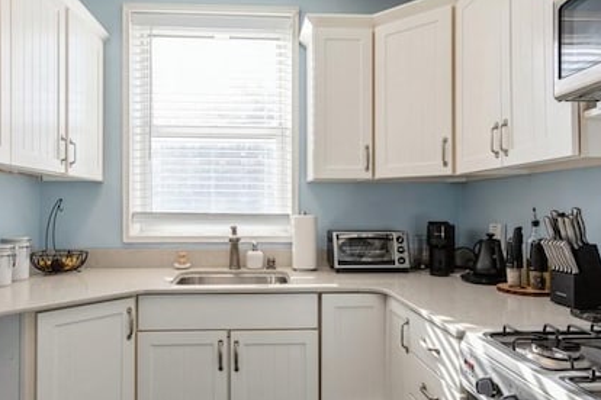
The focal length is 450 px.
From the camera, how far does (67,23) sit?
2117 mm

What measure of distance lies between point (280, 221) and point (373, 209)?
57 centimetres

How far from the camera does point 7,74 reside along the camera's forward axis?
1.64m

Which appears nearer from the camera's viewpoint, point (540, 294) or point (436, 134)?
point (540, 294)

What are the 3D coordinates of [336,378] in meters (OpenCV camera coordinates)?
(0.16, 0.82, 2.07)

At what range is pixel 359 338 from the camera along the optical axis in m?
2.09

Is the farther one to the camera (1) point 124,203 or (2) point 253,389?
(1) point 124,203

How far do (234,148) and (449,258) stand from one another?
138 cm

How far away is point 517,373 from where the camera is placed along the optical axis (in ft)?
3.54

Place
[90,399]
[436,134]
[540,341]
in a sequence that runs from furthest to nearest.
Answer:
[436,134] → [90,399] → [540,341]

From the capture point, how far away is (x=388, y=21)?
2.40 meters

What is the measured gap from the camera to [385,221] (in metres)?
2.79

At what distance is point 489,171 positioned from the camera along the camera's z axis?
2023mm

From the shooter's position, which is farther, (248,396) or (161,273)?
(161,273)

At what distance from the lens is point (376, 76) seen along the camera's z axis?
2433 mm

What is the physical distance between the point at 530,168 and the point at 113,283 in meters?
1.91

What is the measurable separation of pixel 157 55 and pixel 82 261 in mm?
1279

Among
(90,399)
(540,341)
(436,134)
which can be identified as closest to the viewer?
(540,341)

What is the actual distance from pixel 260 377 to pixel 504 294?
3.66ft

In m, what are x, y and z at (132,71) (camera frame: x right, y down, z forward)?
(-1.00, -0.77, 2.65)

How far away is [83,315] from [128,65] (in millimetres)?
1533

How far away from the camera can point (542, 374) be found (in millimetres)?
1005

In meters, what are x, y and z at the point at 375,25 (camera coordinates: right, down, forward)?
(0.39, -0.93, 2.44)
